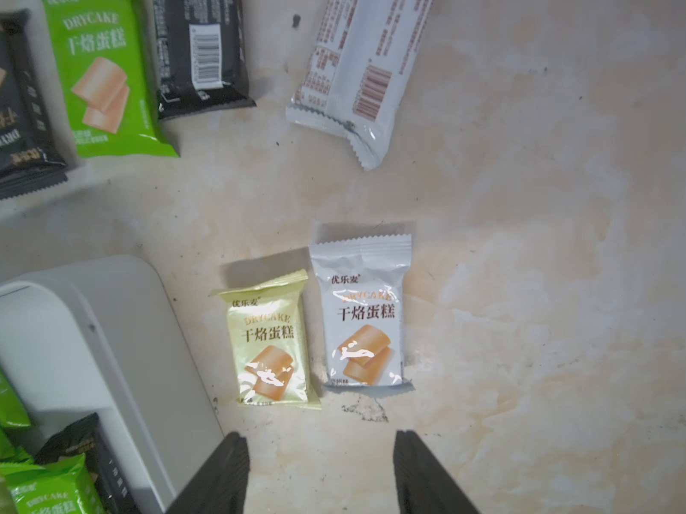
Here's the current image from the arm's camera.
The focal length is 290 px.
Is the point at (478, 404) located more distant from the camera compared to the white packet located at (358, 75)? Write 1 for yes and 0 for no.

1

